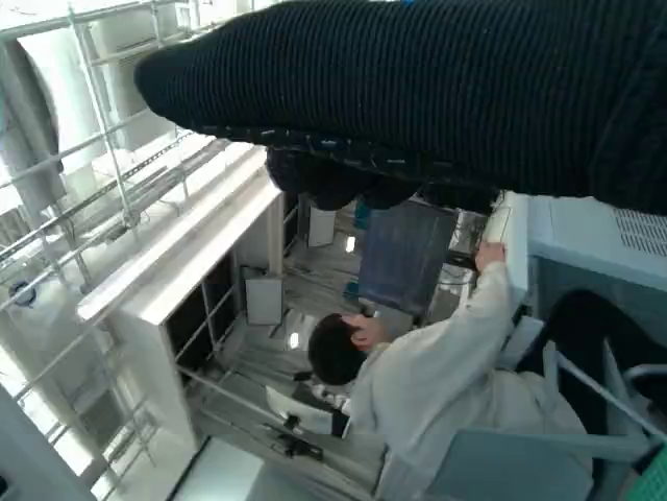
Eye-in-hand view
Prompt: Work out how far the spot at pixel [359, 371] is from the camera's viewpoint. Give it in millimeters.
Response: 1211

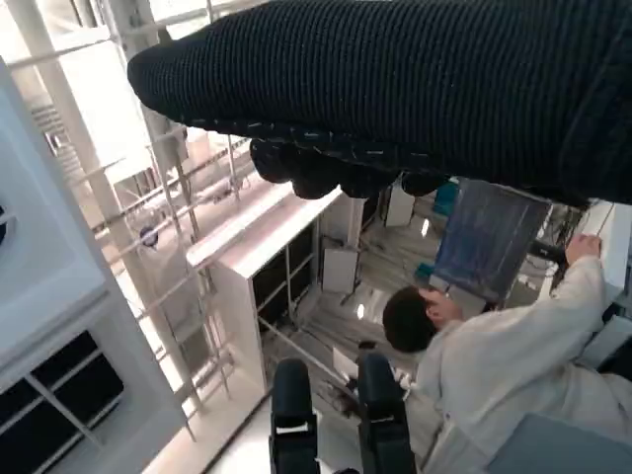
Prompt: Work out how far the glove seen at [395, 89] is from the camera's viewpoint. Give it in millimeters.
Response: 65

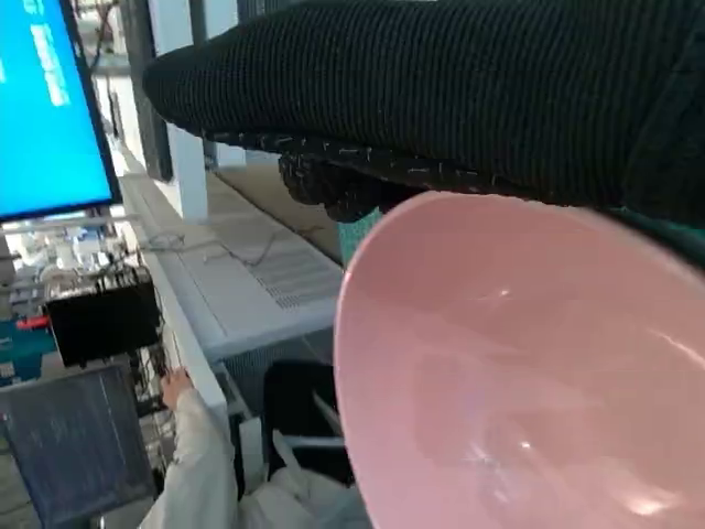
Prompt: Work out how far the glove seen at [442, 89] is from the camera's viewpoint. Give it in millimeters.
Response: 59

